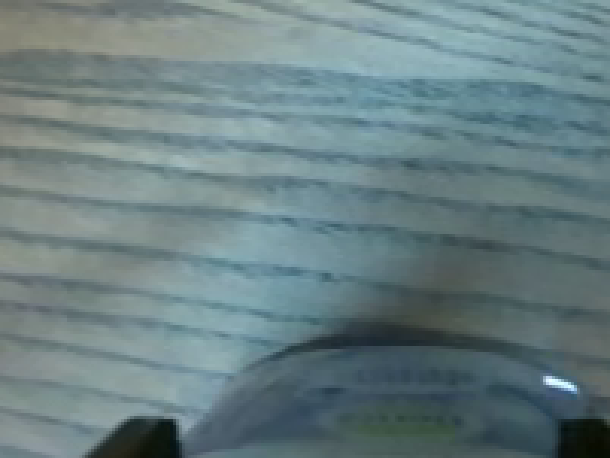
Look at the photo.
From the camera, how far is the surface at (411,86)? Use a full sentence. The camera's distance to the surface at (411,86) comes out to 22.1 centimetres.
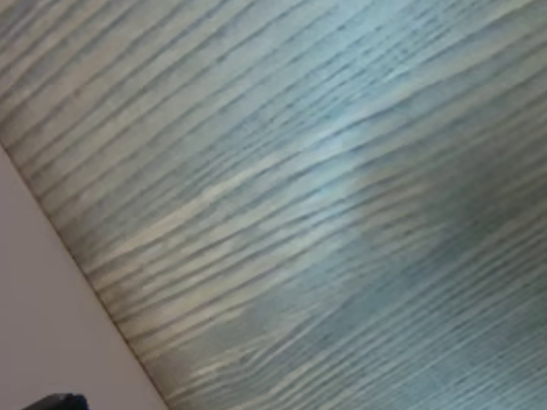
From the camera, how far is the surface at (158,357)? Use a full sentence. The camera's distance to the surface at (158,357) comes out to 32.6 centimetres.
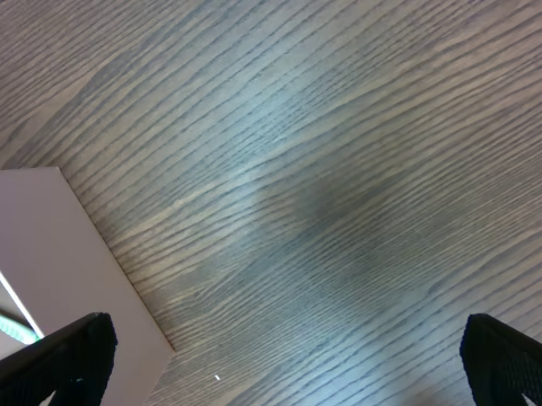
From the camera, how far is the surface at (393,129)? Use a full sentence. The camera's distance to the surface at (393,129) comes out to 27.7 centimetres.
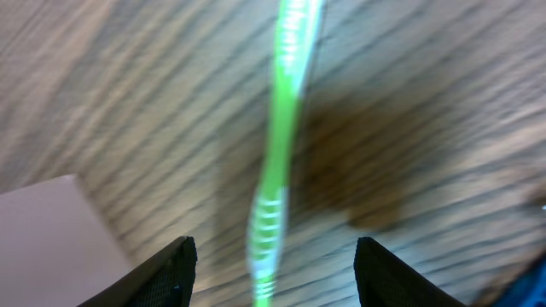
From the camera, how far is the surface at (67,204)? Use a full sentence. The camera's distance to the surface at (67,204) comes out to 12.2 centimetres.
